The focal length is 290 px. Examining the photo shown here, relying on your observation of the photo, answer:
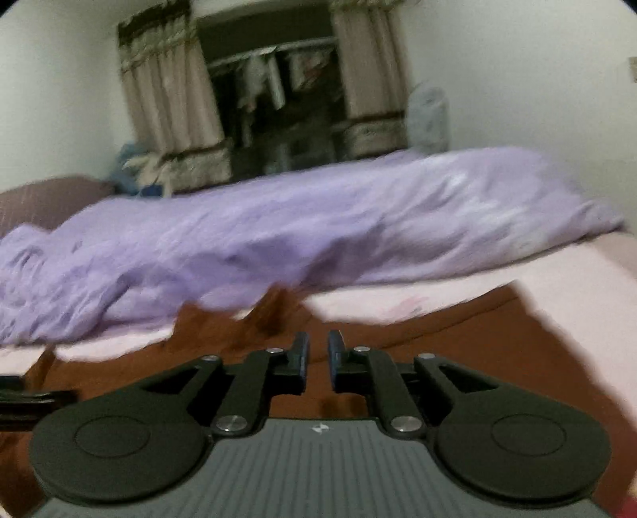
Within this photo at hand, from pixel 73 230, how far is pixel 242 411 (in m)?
1.452

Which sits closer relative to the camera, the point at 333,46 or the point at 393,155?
the point at 393,155

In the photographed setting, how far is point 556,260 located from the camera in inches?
13.53

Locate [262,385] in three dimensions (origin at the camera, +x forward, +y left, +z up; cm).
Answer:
(7.3, 1.6, -3.2)

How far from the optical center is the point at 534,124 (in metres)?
1.043

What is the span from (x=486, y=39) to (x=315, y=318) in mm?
1754

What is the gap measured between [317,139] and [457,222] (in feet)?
9.292

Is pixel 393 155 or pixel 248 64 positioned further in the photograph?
pixel 248 64

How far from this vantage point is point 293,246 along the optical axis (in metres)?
0.426

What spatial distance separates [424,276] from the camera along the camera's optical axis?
38.6cm

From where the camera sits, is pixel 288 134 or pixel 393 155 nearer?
pixel 393 155

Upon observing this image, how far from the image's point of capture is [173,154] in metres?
2.014

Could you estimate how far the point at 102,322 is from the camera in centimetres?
40.8

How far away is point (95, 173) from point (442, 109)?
9.082 feet

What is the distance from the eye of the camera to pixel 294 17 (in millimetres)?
2006

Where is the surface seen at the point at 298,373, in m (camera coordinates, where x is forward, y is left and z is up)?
(0.089, 0.007, -0.034)

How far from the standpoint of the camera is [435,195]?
1.732ft
